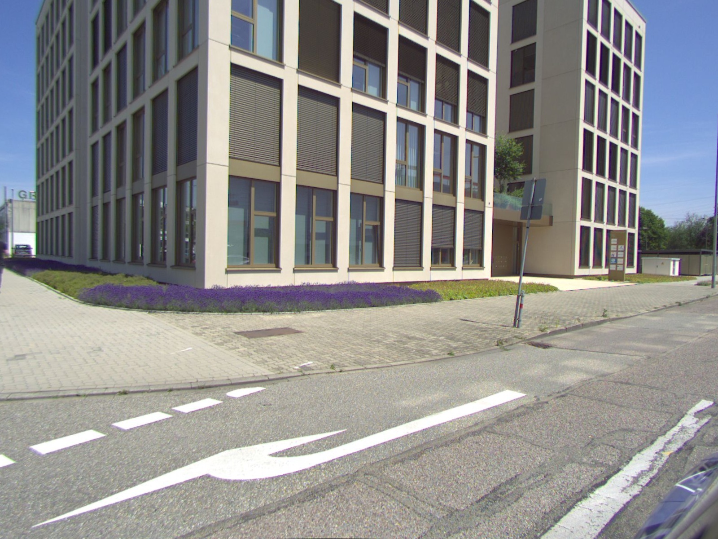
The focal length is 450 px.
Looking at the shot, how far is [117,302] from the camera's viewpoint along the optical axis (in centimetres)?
1071

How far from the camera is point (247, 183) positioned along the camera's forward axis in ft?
50.2

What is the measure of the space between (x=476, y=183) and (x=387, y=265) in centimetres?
944

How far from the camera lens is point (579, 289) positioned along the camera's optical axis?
73.3 feet

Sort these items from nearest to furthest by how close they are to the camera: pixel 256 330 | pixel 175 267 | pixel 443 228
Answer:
pixel 256 330
pixel 175 267
pixel 443 228

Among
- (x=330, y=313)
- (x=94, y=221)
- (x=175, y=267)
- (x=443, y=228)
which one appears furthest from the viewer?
(x=94, y=221)

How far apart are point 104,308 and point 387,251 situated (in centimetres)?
1184

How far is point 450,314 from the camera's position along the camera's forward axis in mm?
12503

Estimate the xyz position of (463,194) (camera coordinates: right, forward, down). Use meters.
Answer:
(5.38, 23.43, -3.74)

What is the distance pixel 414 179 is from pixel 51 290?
1549 cm

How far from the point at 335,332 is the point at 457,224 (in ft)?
50.9

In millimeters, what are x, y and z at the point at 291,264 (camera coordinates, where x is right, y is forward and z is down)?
(-2451, 16129, -186)

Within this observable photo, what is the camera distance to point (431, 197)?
70.6ft

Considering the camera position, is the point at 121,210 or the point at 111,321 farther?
the point at 121,210

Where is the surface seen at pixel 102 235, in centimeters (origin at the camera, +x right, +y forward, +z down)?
(-1413, 2372, -181)

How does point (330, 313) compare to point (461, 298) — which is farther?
point (461, 298)

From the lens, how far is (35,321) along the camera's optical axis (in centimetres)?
870

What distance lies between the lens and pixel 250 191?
49.6ft

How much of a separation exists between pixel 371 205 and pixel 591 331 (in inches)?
425

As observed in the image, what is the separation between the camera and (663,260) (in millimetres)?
46532

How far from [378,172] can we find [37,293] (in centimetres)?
1323

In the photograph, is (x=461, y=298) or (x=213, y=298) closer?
(x=213, y=298)

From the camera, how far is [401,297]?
46.1 ft
